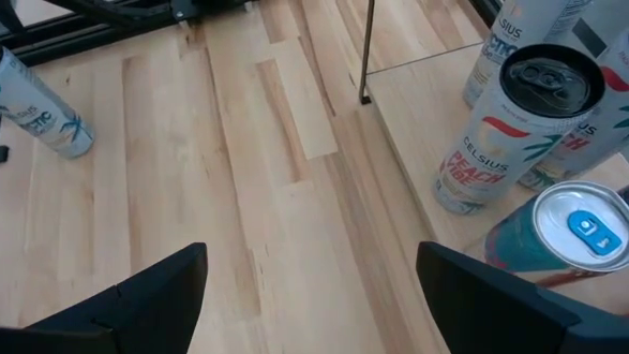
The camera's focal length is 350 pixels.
Input: Is the white can at 34,107 still farther away than 30 inches along the line the tool tip is pointing?
Output: no
Input: Move the jaws to point at the white can at 34,107: how far each way in inches?
Output: left by 12 inches / up by 0 inches
